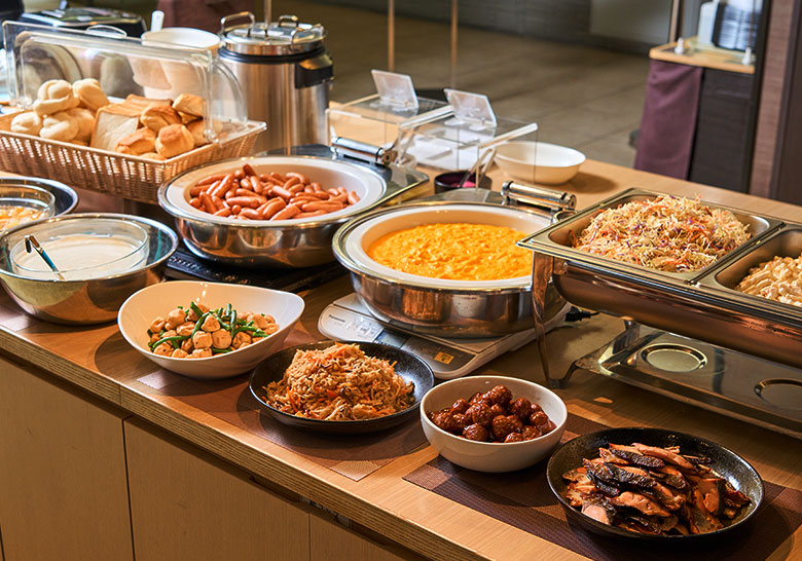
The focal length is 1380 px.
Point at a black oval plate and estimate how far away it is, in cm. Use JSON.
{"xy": [655, 438], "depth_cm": 164.2}
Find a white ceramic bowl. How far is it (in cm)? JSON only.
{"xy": [214, 299], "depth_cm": 198.3}
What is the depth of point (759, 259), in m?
1.803
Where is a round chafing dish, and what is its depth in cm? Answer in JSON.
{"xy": [437, 292], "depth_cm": 184.2}
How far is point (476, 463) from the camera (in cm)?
164.1
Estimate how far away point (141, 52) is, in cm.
250.0
